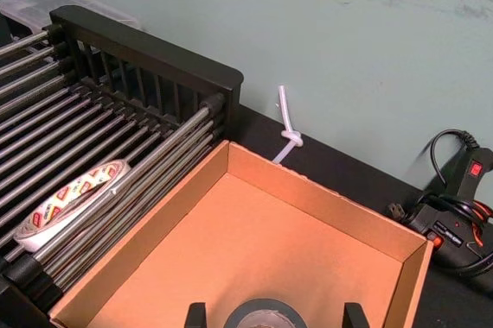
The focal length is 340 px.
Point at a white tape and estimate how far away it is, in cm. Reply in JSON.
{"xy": [91, 185], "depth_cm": 28.7}
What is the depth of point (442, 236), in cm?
28.4
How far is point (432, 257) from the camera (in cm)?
29.3
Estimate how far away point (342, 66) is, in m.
0.329
